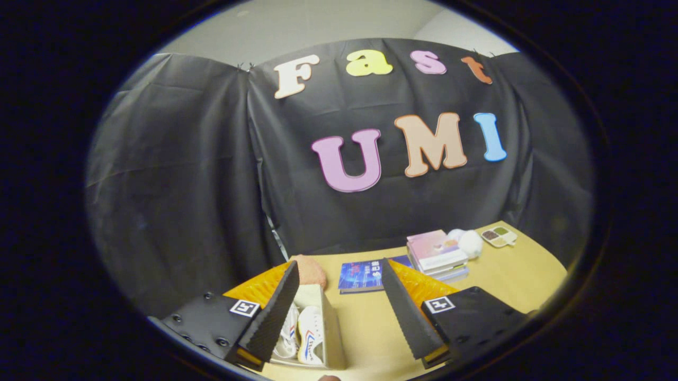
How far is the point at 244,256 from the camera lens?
74.3cm

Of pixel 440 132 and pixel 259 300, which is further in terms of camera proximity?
pixel 440 132

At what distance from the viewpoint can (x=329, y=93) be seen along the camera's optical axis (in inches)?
28.16

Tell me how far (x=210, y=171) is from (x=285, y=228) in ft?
1.713

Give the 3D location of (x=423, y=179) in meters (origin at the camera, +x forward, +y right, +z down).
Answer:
(0.763, 0.385, -0.098)

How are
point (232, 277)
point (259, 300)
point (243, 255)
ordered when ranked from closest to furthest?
point (259, 300)
point (232, 277)
point (243, 255)

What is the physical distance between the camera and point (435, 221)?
801 millimetres

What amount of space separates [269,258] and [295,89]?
1063 millimetres

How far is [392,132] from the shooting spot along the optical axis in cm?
72.8

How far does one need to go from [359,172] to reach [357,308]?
64.1cm

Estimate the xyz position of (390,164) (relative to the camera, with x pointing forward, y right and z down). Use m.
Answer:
(0.770, 0.221, -0.171)

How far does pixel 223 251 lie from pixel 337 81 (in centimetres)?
108.9

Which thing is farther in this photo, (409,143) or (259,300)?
(409,143)

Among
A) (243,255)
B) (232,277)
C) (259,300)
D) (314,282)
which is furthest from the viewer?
(243,255)

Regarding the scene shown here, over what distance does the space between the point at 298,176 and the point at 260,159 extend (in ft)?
0.759

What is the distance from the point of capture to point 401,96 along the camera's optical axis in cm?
67.5

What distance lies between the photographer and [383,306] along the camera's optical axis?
1.353 feet

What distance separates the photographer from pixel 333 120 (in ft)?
2.462

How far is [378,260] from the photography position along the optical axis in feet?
2.034

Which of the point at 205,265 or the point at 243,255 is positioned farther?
the point at 243,255

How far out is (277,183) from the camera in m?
0.838

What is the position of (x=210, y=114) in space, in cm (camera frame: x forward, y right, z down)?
(54.8, -62.9, -44.9)

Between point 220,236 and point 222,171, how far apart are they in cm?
34.4
